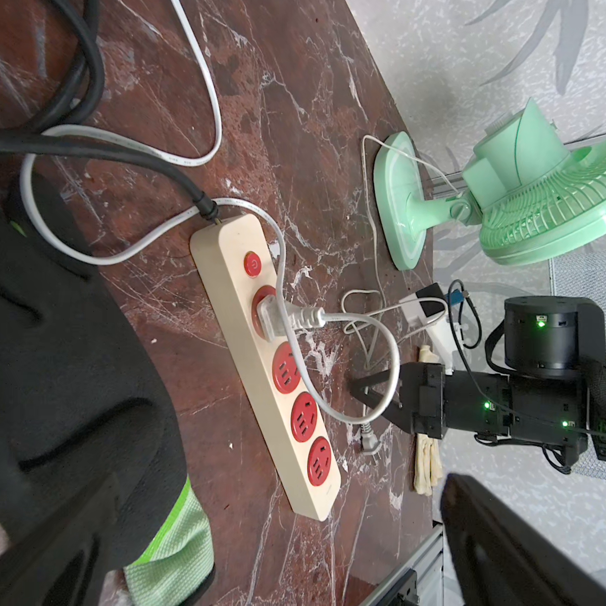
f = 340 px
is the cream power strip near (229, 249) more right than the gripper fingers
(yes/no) no
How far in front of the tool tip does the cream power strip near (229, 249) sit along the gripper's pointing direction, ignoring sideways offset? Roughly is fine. The cream power strip near (229, 249): 6 inches.
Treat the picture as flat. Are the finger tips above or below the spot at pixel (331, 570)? The finger tips appear above the spot at pixel (331, 570) in the picture.
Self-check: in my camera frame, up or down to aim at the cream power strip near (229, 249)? Up.
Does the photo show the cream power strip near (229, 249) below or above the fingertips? The cream power strip near (229, 249) appears above the fingertips in the photo.
